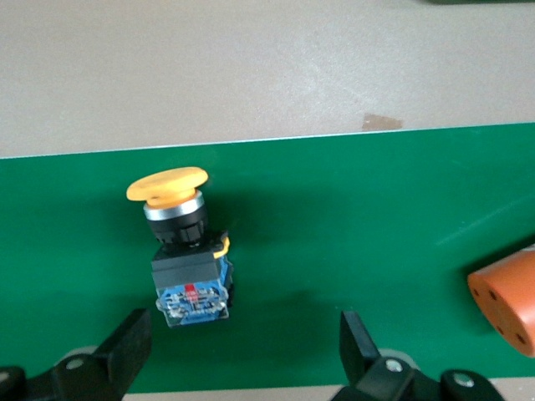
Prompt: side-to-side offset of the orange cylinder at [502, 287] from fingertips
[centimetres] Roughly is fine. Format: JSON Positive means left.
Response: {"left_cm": -12}

